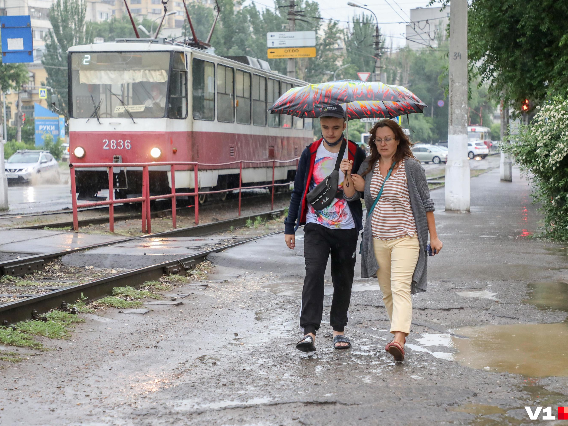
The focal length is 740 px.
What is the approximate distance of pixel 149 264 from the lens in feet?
28.3

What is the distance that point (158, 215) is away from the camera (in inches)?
587

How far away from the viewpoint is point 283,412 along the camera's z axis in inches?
156

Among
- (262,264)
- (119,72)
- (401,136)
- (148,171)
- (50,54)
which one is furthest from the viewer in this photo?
(50,54)

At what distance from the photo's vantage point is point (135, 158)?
1472 cm

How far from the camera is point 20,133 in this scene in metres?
54.2

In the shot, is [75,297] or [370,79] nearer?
[75,297]

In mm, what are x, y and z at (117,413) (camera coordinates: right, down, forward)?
(-896, 1078, 3966)

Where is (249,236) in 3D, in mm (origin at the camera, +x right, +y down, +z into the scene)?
(-581, 399, 12502)

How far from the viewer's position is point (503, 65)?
16.2m

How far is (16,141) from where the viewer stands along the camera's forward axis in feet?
151

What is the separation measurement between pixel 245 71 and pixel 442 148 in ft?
132

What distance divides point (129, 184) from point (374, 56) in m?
34.1

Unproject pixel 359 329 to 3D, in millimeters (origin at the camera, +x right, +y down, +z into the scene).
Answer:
(613, 948, 5994)

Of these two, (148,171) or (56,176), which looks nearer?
(148,171)

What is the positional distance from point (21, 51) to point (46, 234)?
6.45 m

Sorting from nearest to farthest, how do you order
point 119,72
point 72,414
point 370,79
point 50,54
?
point 72,414, point 119,72, point 370,79, point 50,54

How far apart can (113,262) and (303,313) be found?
13.9ft

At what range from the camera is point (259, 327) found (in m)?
6.15

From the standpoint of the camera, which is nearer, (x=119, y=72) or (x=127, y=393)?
(x=127, y=393)

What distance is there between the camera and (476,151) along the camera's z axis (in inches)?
2352

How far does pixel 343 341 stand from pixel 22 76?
1712 inches

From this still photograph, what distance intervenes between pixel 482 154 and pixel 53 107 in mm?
49282
